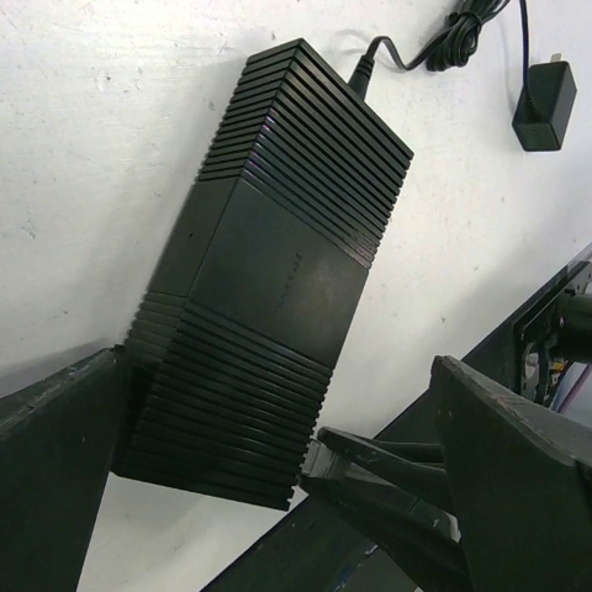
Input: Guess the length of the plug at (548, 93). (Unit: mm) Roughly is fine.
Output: 60 millimetres.
